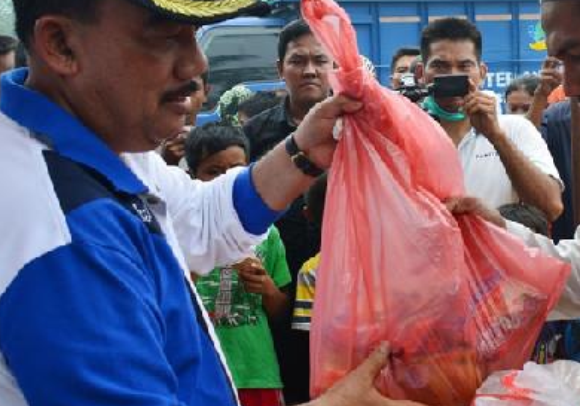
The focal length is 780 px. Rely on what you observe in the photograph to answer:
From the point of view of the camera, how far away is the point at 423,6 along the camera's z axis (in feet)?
36.9

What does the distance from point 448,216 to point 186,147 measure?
1991 millimetres

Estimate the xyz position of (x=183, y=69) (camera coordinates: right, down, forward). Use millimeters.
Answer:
(-189, -239, 1399)

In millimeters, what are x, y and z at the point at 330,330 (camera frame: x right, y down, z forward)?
(90, 278, 1700)

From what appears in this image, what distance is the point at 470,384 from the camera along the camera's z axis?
170cm

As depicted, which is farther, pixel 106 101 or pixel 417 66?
pixel 417 66

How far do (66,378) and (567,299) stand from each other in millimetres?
1325

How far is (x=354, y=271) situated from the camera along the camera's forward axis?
1.73 m

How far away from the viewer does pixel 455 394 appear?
1689mm

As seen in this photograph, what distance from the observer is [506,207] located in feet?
10.6

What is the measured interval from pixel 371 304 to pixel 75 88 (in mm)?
761

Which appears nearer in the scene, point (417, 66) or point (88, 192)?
point (88, 192)

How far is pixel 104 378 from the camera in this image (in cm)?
113

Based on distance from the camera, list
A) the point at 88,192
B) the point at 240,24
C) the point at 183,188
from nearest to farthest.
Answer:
1. the point at 88,192
2. the point at 183,188
3. the point at 240,24

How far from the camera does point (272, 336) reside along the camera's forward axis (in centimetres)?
326

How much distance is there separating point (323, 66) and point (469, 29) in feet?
2.66

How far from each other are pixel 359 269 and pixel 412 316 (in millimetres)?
162

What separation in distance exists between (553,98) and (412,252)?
19.3ft

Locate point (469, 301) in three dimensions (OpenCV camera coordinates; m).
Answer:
(0.40, 0.22, 1.71)

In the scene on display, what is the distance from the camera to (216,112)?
998 centimetres

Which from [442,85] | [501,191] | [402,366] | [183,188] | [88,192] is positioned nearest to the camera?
[88,192]

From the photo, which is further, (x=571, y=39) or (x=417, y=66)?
(x=417, y=66)

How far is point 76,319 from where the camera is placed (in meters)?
1.13
